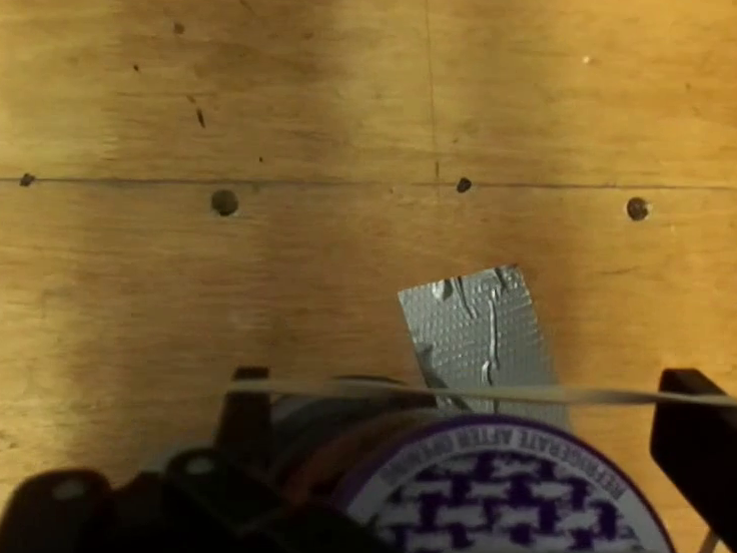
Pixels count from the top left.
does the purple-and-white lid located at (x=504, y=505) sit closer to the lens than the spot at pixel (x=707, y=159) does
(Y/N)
Y

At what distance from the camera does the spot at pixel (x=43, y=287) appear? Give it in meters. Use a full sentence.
The range from the camera to the spot at pixel (x=43, y=287) is 0.245 meters.

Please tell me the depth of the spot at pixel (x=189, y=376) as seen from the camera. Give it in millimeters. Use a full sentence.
The camera is separated from the spot at pixel (x=189, y=376) by 248 millimeters.

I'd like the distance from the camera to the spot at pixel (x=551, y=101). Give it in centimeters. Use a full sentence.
The distance from the camera to the spot at pixel (x=551, y=101) is 29.5 centimeters.

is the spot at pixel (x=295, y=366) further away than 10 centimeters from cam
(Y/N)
Y

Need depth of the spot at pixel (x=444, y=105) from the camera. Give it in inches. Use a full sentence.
Relative to the camera, the spot at pixel (x=444, y=105) sits at a depth of 11.3 inches.

